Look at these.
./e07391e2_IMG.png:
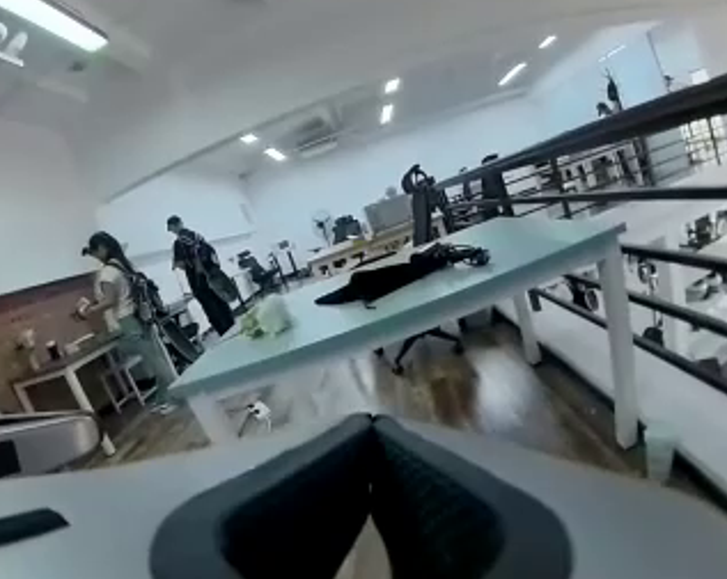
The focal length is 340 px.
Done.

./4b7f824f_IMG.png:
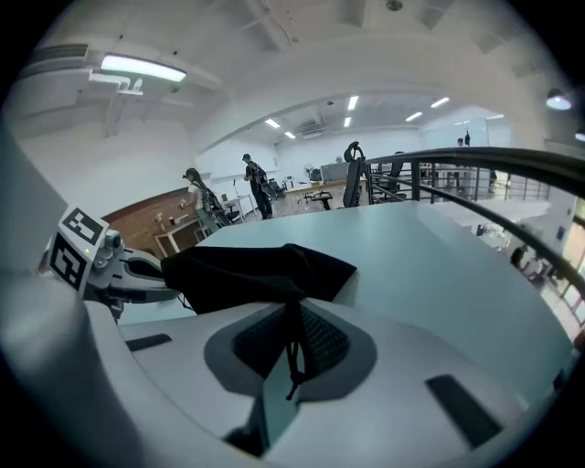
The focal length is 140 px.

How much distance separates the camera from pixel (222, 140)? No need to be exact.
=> 2.5 m.
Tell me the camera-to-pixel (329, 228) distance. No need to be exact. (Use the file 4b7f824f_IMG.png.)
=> Its depth is about 0.5 m.
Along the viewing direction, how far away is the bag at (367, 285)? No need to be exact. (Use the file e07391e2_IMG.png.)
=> Approximately 1.0 m.
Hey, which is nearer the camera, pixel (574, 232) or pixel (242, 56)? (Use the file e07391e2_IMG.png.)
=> I'd say pixel (574, 232).
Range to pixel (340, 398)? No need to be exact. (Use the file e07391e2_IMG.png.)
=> Close to 2.1 m.
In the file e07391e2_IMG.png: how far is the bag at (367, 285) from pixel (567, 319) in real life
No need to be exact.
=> Roughly 1.3 m.
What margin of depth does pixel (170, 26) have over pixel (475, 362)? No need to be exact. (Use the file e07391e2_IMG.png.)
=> That's about 0.7 m.
